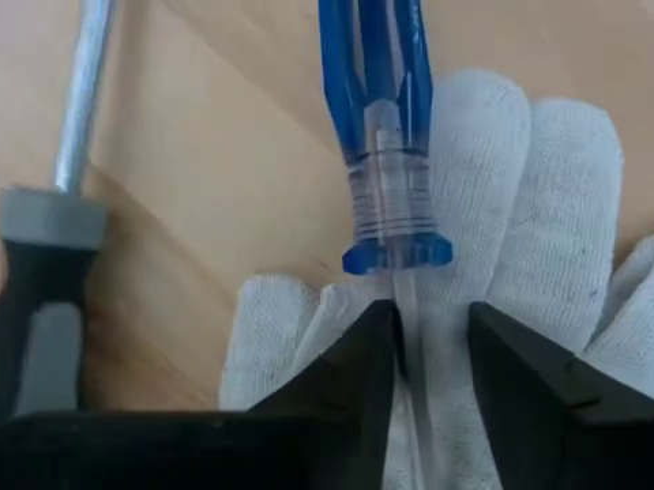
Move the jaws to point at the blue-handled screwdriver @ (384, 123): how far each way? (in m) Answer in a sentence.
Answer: Centering the claw on the blue-handled screwdriver @ (384, 123) means moving it 0.012 metres to the left and 0.047 metres up.
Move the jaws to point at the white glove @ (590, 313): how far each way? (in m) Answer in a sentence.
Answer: Centering the claw on the white glove @ (590, 313) means moving it 0.036 metres to the right and 0.005 metres up.
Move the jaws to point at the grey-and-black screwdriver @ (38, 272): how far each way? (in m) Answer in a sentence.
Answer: Centering the claw on the grey-and-black screwdriver @ (38, 272) means moving it 0.091 metres to the left and 0.015 metres up.
